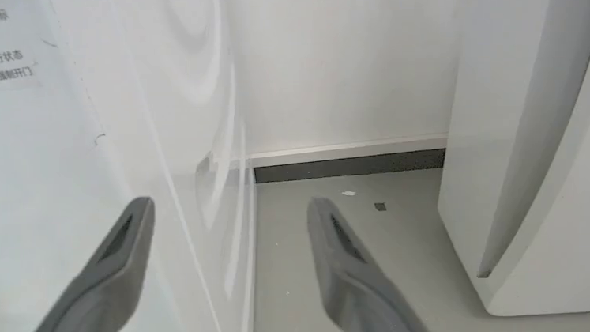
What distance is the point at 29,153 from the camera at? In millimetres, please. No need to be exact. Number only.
151
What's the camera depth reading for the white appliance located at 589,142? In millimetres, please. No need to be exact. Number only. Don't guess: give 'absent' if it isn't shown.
359
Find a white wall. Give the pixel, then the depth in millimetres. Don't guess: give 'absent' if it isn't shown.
351,24, 639 millimetres
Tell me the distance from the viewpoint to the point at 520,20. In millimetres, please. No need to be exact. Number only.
388
